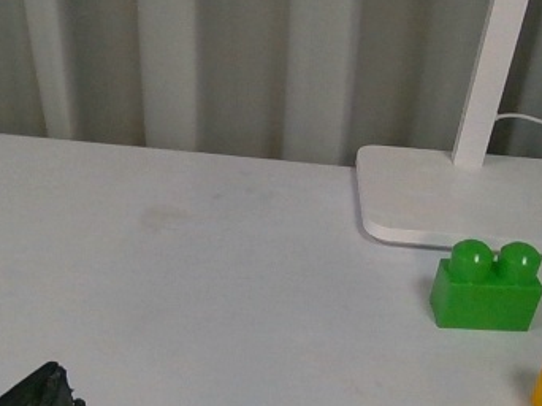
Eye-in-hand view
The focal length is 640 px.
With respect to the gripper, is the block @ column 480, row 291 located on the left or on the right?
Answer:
right
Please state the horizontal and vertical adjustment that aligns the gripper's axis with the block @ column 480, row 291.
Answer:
13.7 cm right; 16.3 cm down
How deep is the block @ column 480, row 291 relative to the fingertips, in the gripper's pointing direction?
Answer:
28.9 cm
